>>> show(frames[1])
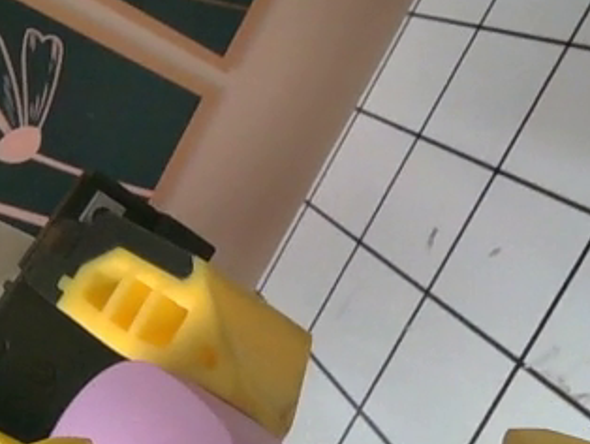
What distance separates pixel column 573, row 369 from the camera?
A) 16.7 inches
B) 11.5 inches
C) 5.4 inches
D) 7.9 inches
A)
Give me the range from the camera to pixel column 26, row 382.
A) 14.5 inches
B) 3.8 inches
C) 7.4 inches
C)
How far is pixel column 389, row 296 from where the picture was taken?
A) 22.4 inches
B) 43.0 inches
A)
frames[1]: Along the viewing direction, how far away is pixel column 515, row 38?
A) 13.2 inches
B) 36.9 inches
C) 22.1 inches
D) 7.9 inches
C)
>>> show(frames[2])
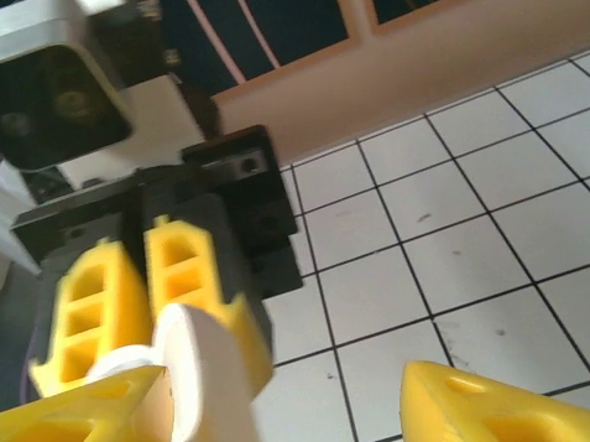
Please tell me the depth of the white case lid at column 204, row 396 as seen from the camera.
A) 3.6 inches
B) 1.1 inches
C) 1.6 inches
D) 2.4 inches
A)
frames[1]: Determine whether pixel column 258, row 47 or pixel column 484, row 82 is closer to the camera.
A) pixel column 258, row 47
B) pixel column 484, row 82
B)
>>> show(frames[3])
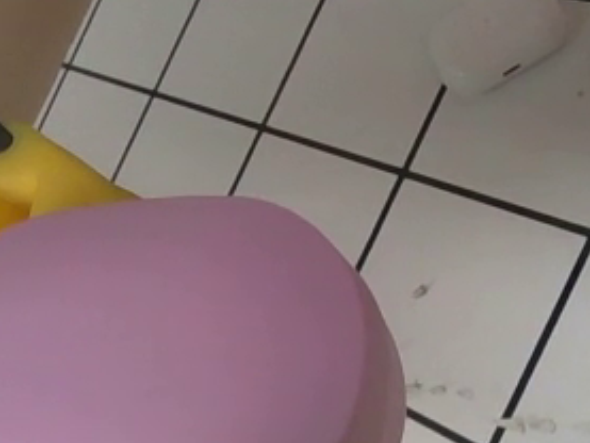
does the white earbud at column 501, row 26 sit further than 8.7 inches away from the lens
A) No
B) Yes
B)
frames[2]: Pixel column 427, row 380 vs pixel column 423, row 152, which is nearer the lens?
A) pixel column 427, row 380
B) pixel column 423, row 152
A)
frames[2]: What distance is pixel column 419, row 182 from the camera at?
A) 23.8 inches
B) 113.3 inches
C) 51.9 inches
A)
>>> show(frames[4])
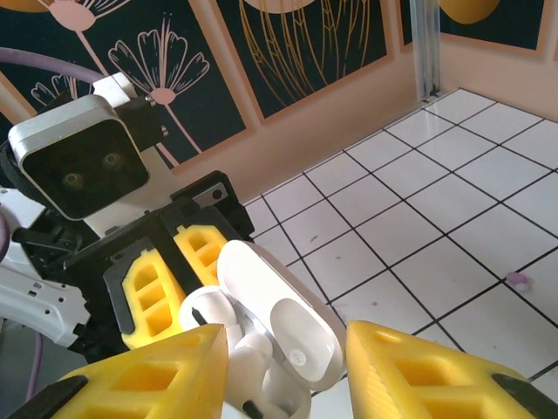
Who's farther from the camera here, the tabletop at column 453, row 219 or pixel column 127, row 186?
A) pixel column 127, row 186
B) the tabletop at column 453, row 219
B)
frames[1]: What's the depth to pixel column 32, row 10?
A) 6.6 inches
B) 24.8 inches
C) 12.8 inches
B)
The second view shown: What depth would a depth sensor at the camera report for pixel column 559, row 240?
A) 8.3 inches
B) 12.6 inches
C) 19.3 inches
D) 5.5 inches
C)
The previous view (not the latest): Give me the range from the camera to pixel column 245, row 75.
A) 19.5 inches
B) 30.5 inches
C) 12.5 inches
A)
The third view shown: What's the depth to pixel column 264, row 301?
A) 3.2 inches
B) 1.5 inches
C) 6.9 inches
A)
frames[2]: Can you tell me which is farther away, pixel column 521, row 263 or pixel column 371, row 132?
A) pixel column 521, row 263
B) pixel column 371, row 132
B)
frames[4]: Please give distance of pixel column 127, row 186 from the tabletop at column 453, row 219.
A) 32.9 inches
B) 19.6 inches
B)
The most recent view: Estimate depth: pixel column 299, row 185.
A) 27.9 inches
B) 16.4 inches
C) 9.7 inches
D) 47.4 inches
A)
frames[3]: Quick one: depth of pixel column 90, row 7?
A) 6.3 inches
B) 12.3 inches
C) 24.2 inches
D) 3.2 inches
C)
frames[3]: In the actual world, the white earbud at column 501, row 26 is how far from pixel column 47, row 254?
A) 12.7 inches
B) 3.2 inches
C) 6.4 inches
A)
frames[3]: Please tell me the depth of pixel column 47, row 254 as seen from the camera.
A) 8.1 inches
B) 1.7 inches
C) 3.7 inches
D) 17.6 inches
C)
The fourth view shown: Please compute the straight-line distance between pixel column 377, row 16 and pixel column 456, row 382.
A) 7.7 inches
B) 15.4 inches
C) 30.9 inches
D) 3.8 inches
C)
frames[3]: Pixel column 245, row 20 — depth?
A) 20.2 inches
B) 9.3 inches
A)
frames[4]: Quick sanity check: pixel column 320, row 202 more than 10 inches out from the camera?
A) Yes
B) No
A)
